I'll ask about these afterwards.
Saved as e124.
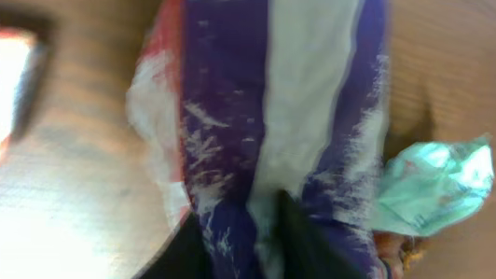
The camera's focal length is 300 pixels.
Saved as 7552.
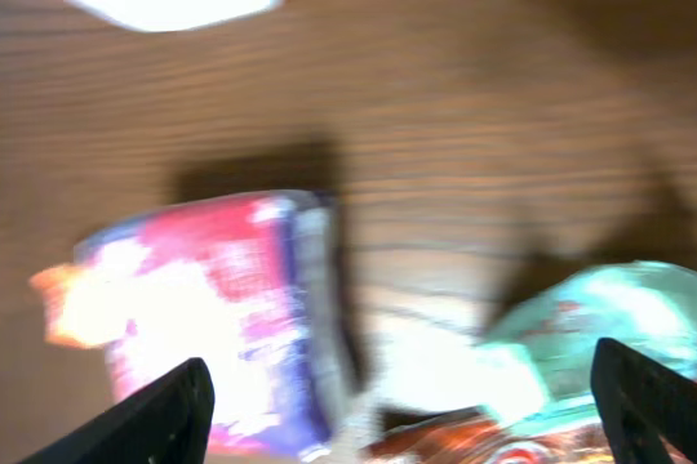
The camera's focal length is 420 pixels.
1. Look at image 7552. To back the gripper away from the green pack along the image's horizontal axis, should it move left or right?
left
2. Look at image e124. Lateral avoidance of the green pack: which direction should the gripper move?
left
